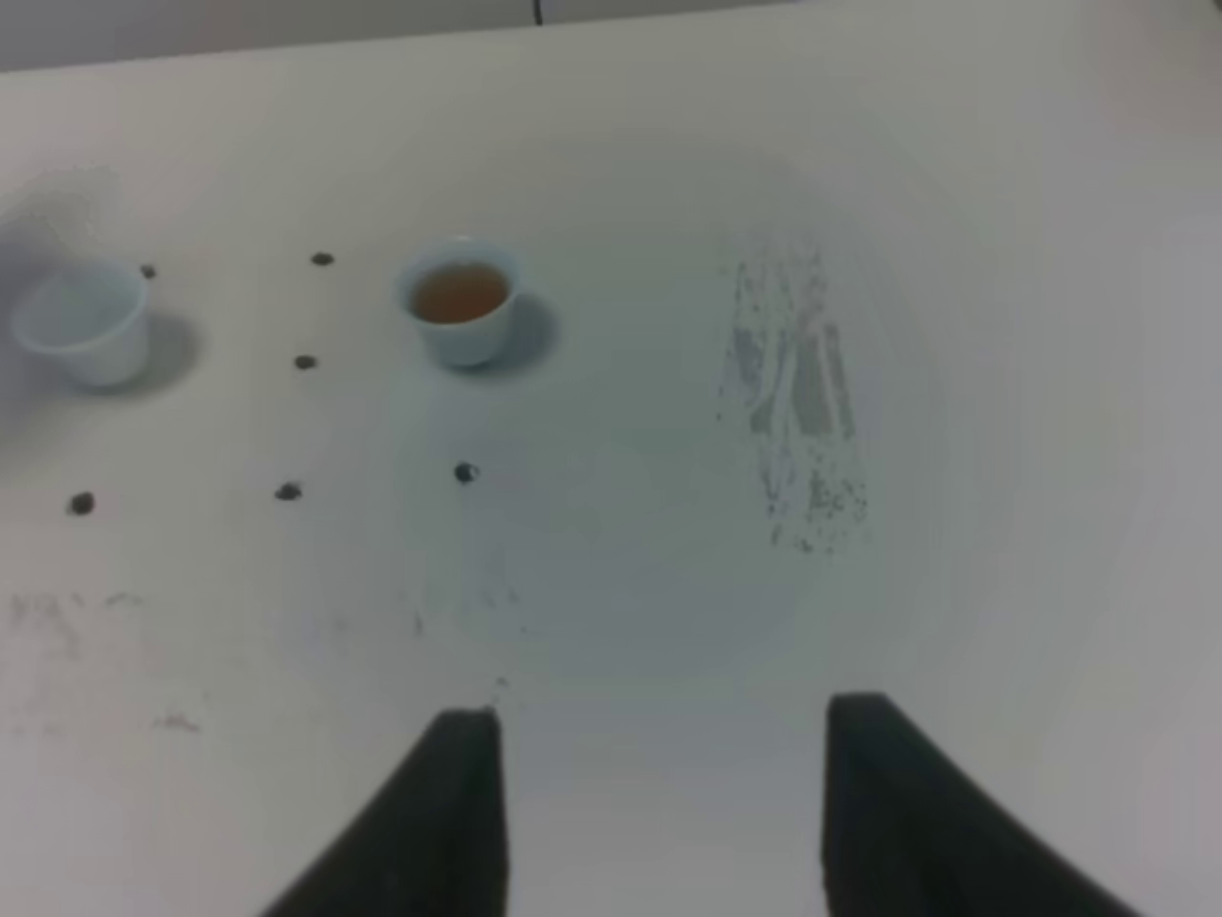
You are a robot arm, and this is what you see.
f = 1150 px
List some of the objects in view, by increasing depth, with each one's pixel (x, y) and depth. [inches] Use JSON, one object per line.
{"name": "white cup", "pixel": [478, 342], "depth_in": 19.1}
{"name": "white cup", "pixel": [88, 318], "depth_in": 19.8}

